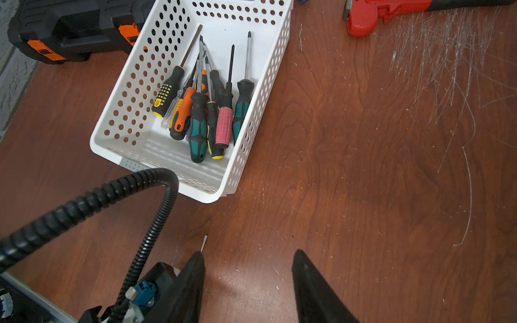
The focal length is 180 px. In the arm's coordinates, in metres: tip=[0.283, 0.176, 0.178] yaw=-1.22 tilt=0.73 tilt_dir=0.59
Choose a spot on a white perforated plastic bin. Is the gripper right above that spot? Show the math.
White perforated plastic bin: pixel (130, 139)
Spot straight below the gripper: (272, 225)
Error right in the image: about -0.229 m
Error up in the image: about 0.128 m
Image right, in the arm's axes = (cos(yaw), sin(yaw)) = (cos(-1.22), sin(-1.22)) = (0.344, -0.939)
Image up, in the arm's axes = (-sin(yaw), cos(yaw)) = (0.939, 0.344)
Move = error right * image right + error up * image up = -0.229 * (0.344, -0.939) + 0.128 * (0.939, 0.344) = (0.041, 0.259) m
Goal = tip + move = (0.283, 0.176) + (0.041, 0.259) = (0.324, 0.435) m
Distance to move = sqrt(0.041^2 + 0.259^2) = 0.262 m
Lined up (within 0.02 m)? 0.262 >= 0.02, so no
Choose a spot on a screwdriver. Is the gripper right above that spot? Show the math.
Screwdriver: pixel (245, 84)
Spot straight below the gripper: (272, 225)
Error right in the image: about -0.032 m
Error up in the image: about 0.197 m
Image right, in the arm's axes = (cos(yaw), sin(yaw)) = (cos(-1.22), sin(-1.22)) = (0.344, -0.939)
Image up, in the arm's axes = (-sin(yaw), cos(yaw)) = (0.939, 0.344)
Move = error right * image right + error up * image up = -0.032 * (0.344, -0.939) + 0.197 * (0.939, 0.344) = (0.174, 0.098) m
Goal = tip + move = (0.283, 0.176) + (0.174, 0.098) = (0.457, 0.274) m
Distance to move = sqrt(0.174^2 + 0.098^2) = 0.200 m
Lined up (within 0.02 m)? 0.200 >= 0.02, so no
